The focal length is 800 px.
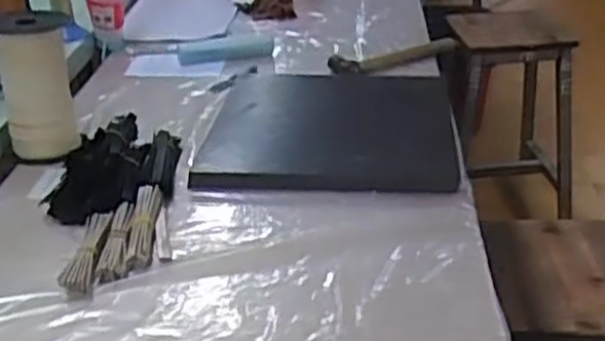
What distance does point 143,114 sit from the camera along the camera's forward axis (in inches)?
42.77

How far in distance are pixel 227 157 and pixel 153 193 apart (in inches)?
3.87

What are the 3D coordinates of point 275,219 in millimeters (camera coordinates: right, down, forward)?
(-27, 50, 821)

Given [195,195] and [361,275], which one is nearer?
[361,275]

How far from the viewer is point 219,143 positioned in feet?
3.010

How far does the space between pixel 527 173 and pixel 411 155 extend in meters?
1.332

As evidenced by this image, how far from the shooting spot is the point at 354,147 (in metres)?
0.913

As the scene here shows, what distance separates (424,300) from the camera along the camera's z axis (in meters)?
0.694

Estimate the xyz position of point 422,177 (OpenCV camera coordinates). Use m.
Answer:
(0.131, 0.007, 0.870)

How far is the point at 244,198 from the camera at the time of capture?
0.855 meters

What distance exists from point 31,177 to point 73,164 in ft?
0.368

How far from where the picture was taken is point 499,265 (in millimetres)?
1108

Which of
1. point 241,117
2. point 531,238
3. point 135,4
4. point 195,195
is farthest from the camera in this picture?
point 135,4

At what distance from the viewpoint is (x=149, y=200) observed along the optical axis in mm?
816

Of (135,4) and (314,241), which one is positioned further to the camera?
(135,4)

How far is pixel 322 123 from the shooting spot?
999 millimetres

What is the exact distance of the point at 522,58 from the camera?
6.346 feet

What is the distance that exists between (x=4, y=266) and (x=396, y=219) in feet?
1.245

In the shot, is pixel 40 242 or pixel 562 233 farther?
pixel 562 233

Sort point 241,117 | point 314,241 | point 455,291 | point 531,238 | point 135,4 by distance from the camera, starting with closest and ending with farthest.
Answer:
1. point 455,291
2. point 314,241
3. point 241,117
4. point 531,238
5. point 135,4

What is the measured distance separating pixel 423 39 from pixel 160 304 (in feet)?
2.425

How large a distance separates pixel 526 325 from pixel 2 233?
62.2 centimetres

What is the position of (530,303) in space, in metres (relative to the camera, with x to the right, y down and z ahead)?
(0.291, 0.170, 1.018)
